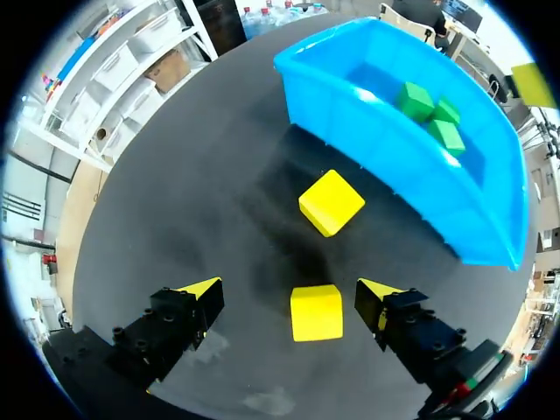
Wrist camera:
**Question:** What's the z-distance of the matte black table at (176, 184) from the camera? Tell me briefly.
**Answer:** The matte black table at (176, 184) sits 6.1 inches from the camera.

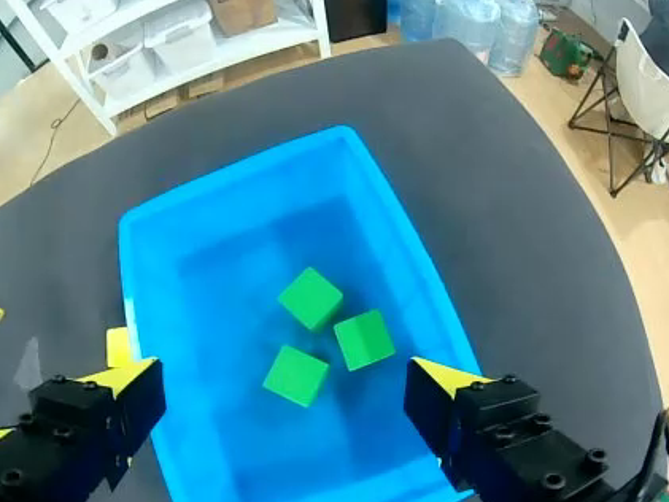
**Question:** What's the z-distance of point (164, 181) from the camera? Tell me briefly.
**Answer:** Point (164, 181) sits 11.6 inches from the camera.

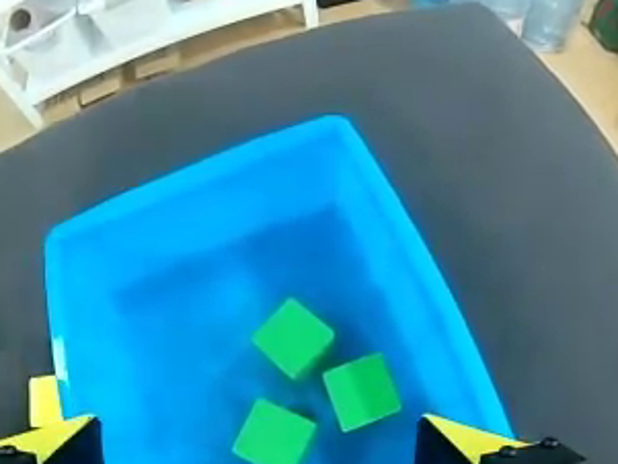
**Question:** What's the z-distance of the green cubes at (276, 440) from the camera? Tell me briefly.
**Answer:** The green cubes at (276, 440) sits 7.0 inches from the camera.

